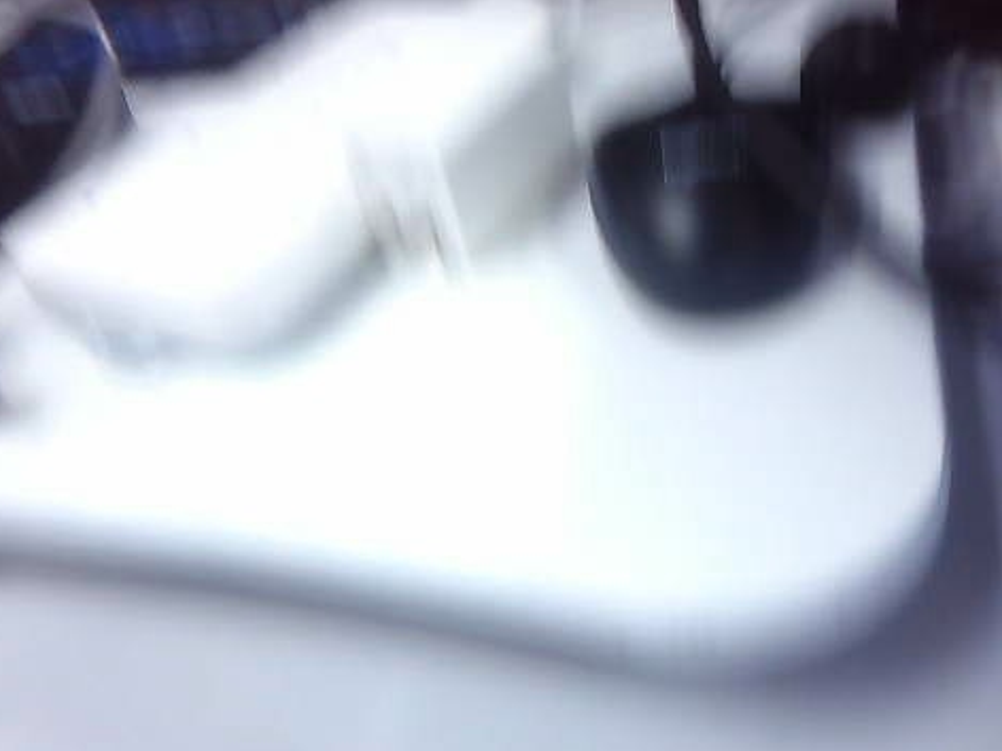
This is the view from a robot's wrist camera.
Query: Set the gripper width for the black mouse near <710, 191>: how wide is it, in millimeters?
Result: 56
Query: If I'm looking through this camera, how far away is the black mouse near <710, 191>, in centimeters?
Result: 22.8
